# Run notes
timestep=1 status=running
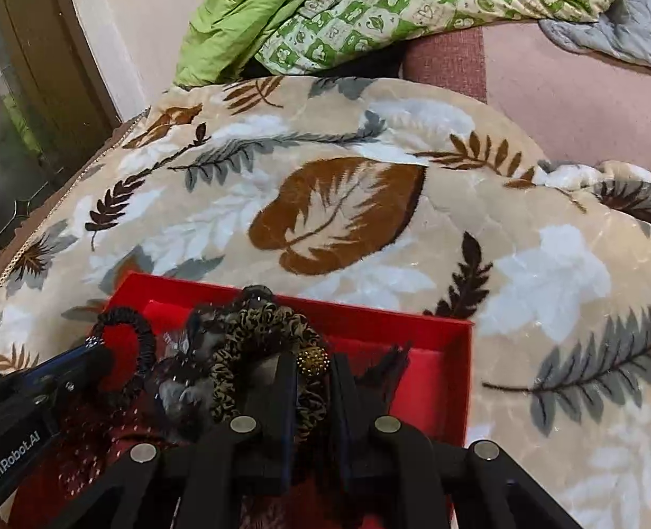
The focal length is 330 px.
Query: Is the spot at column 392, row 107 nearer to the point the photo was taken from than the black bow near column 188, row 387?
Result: No
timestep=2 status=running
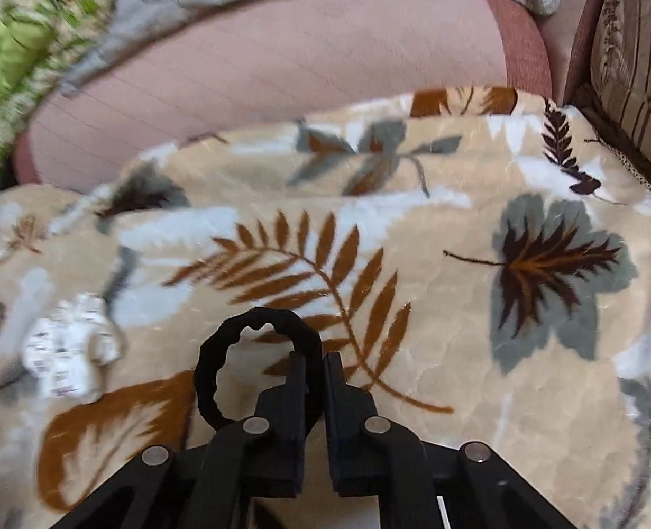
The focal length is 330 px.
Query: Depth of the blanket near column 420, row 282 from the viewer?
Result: 19.6 cm
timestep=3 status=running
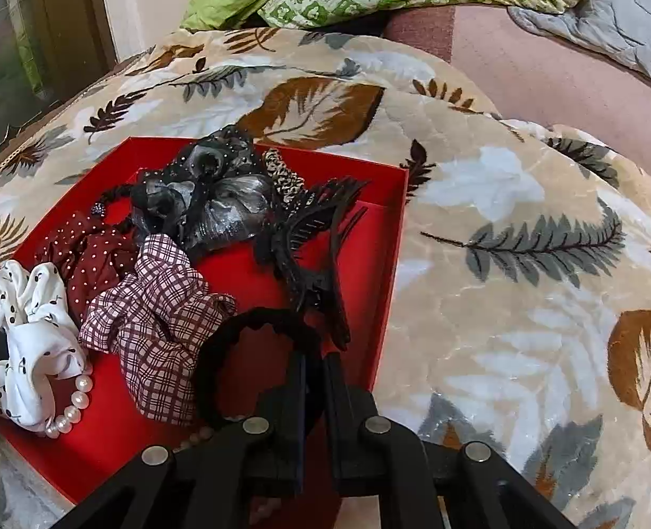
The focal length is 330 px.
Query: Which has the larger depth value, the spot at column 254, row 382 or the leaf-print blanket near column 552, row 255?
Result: The leaf-print blanket near column 552, row 255
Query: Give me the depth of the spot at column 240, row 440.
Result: 6.8 cm
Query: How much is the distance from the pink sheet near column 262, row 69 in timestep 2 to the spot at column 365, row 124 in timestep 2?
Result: 12.4 cm
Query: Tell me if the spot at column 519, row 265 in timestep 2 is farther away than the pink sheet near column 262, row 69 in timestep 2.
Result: No
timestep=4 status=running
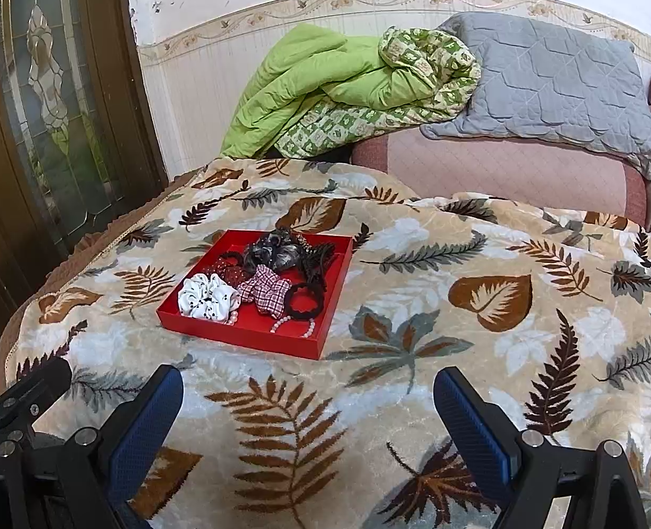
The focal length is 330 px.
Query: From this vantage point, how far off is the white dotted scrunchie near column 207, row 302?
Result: 41.2 cm
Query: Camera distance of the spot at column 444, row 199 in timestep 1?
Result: 23.1 cm
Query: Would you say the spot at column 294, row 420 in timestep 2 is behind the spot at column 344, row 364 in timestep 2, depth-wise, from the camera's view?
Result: No
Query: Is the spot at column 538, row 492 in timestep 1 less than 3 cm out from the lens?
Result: No
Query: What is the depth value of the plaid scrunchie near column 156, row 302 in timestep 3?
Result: 13.4 cm
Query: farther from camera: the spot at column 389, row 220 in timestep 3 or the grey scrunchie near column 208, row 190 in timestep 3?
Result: The spot at column 389, row 220 in timestep 3
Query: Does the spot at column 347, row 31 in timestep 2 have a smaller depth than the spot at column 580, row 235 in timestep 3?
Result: No
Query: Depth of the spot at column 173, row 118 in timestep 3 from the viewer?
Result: 32.4 cm
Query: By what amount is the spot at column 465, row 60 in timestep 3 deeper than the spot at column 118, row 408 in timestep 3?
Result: 21.5 cm
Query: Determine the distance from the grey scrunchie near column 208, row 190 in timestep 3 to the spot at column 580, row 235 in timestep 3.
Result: 28.9 cm
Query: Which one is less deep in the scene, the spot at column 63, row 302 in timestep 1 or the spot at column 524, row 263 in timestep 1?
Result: The spot at column 524, row 263 in timestep 1
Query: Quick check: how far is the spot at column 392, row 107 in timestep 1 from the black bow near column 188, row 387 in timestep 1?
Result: 32.3 cm
